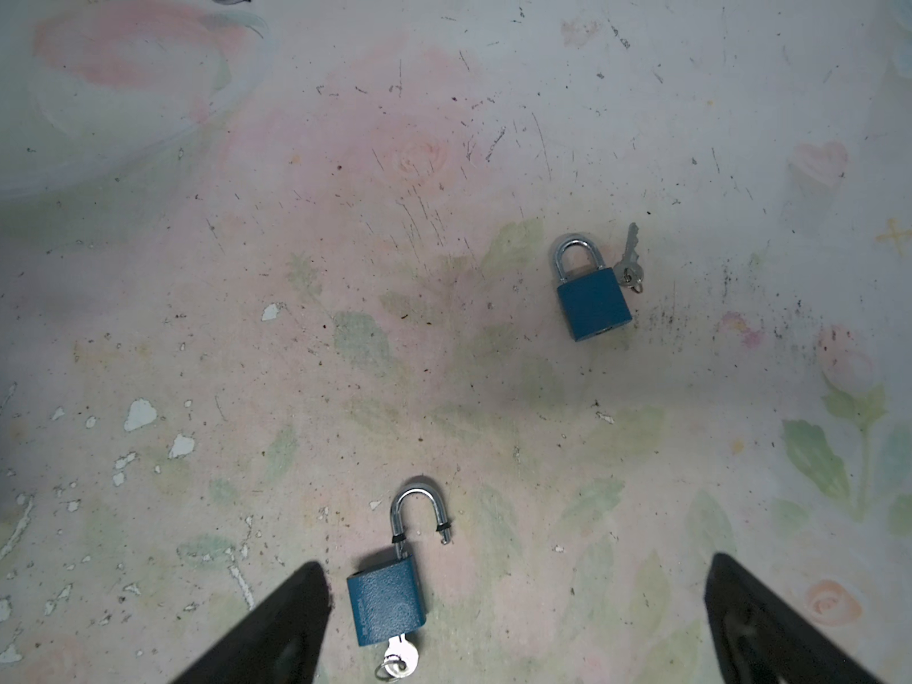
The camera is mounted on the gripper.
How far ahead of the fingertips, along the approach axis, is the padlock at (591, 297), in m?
0.17 meters ahead.

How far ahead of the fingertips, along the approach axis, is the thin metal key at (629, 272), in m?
0.19 meters ahead.

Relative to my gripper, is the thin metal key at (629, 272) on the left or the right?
That's right.

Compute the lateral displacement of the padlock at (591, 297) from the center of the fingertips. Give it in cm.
Approximately 5 centimeters right.

